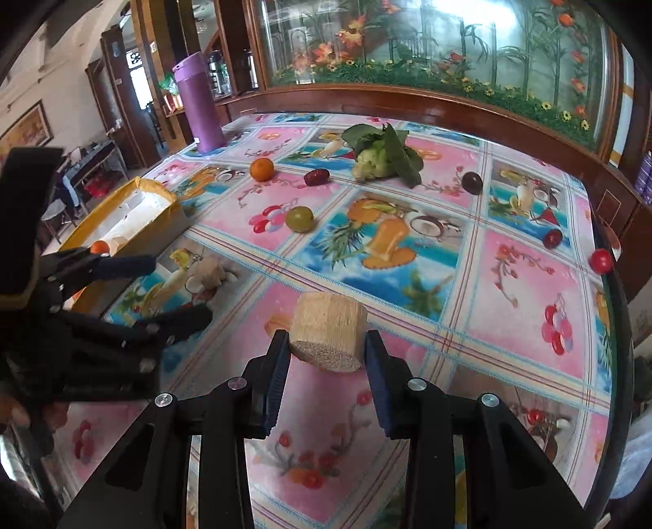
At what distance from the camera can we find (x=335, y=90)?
0.968 meters

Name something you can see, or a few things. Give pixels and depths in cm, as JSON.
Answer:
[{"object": "tabletop", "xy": [509, 326], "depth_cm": 14.3}]

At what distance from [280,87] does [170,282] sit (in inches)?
54.45

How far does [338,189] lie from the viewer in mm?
272

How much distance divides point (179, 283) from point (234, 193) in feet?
0.474

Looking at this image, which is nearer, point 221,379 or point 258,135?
point 221,379

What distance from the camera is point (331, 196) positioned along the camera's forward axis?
0.262 meters

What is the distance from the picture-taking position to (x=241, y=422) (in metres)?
0.061

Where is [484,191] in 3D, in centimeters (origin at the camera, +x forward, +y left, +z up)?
(24.8, -19.6, 9.8)

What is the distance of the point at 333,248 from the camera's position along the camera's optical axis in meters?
0.210

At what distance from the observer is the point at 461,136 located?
0.301m

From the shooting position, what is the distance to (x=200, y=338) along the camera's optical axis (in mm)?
166

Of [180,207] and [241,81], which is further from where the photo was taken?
[241,81]

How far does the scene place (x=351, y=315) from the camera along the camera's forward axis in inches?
4.22

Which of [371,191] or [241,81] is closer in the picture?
[371,191]

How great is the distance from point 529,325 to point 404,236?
5.25 inches

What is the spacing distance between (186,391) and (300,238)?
15.8 cm

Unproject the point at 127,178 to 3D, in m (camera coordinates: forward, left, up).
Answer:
(2.679, 2.928, 1.398)
